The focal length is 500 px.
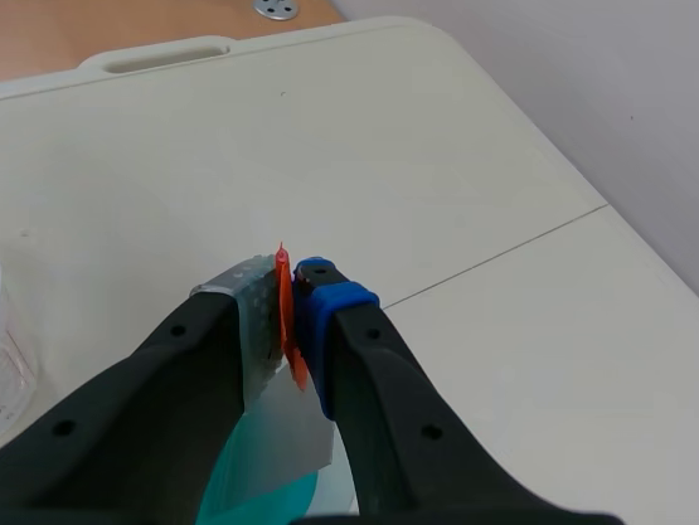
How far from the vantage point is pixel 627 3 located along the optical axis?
472mm

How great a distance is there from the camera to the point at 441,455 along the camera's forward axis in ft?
0.203

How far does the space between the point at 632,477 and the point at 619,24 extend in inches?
16.61

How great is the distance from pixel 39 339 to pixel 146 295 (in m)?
0.060

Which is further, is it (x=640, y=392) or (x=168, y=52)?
(x=168, y=52)

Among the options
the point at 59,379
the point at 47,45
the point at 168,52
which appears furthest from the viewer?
the point at 47,45

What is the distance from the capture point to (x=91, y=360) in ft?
0.856

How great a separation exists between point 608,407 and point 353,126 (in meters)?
0.269

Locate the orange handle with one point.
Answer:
(286, 305)

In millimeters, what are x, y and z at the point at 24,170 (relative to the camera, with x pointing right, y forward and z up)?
(-210, 310, 59)

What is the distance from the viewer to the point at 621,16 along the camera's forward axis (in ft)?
1.576

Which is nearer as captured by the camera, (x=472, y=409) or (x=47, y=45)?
(x=472, y=409)

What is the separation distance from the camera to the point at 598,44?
1.667 feet

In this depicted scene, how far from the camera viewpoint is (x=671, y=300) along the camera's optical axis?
0.367 metres

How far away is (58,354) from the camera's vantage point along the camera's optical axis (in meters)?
0.259

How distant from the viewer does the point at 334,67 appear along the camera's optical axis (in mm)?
424

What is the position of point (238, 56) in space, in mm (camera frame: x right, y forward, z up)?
(-92, 406, 171)

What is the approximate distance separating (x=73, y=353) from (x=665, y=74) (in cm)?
54.2
